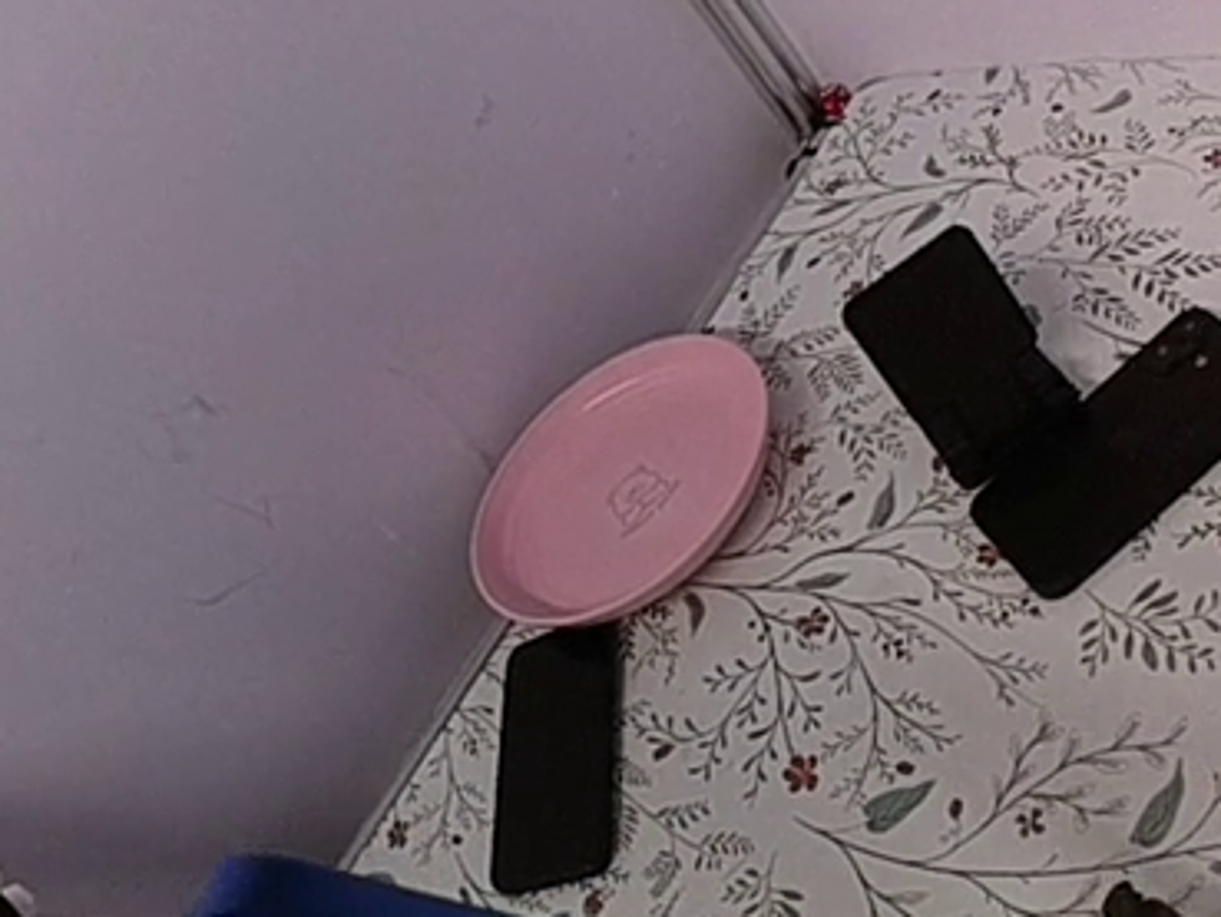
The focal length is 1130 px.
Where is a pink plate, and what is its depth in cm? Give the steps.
Position in the image: (630, 478)
Endpoints: (498, 611), (749, 361)
Size in the image = √((749 - 498)² + (611 - 361)²) = 354 px
Real size ≈ 19.5 cm
Distance = focal length · real size / size in the image = 1130 · 19.5 / 354 = 62.2 cm
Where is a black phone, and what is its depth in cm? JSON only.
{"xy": [1189, 395], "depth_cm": 44.7}
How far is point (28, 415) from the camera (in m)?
0.537
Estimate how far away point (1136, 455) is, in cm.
44.8
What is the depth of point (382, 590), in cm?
68.0
